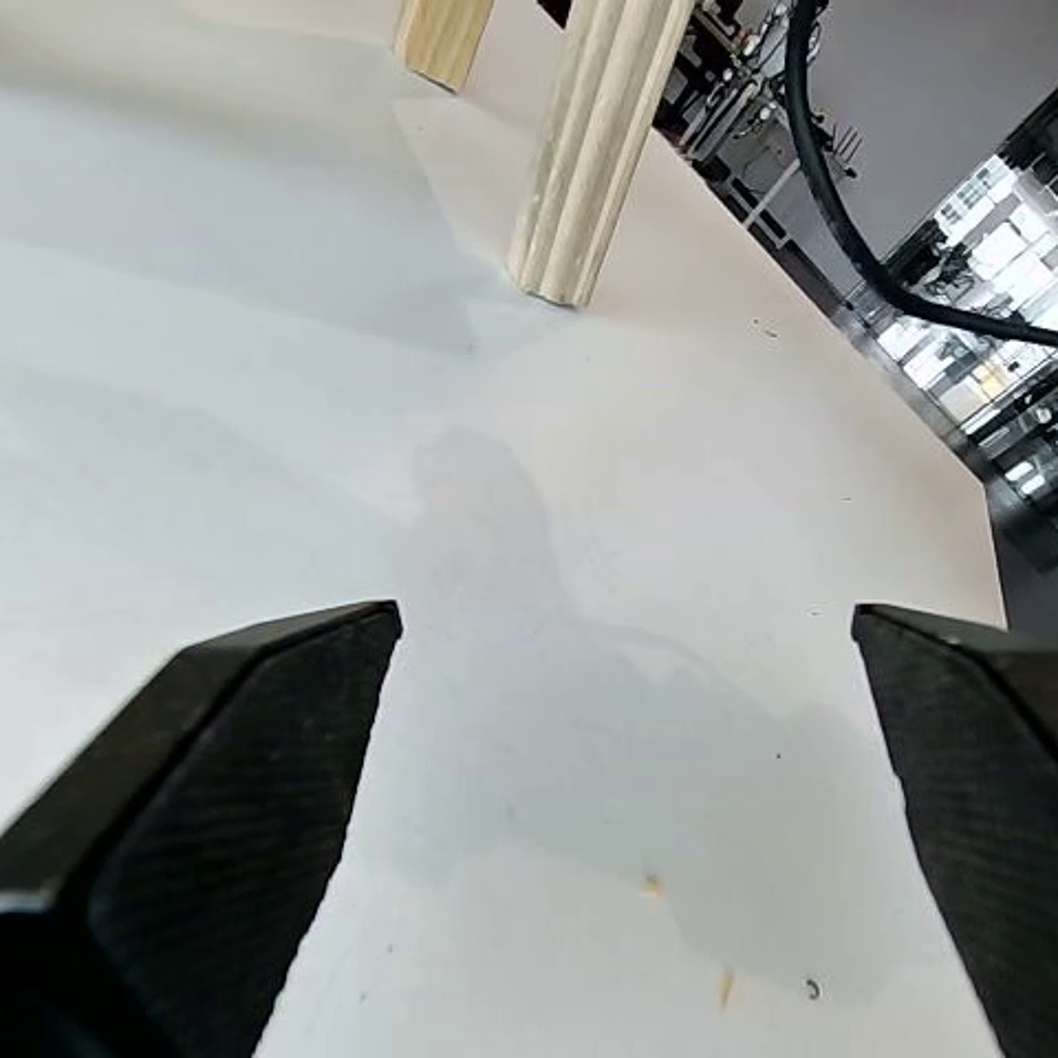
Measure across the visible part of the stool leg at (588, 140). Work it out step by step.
Actual span ~ 3.7 cm
Opposite edges: (546, 125), (640, 158)
Span in pixels = sqrt((640 - 546)**2 + (158 - 125)**2) = 100 px
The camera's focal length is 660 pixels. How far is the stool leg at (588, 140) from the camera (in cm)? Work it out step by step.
Distance = focal length * actual span / span in pixels = 660 * 3.7 / 100 = 24.4 cm
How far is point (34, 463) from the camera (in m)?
0.117
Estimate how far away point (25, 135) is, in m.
0.160
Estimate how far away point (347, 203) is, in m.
0.234
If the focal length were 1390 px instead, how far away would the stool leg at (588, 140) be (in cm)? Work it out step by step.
Distance = focal length * actual span / span in pixels = 1390 * 3.7 / 100 = 51.4 cm
